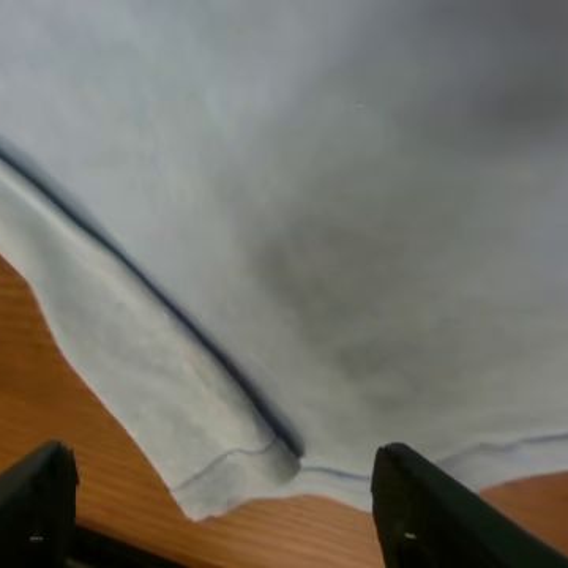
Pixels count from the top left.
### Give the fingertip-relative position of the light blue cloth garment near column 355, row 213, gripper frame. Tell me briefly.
4.0 cm right, 2.5 cm up and 8.0 cm forward in the hand's frame.

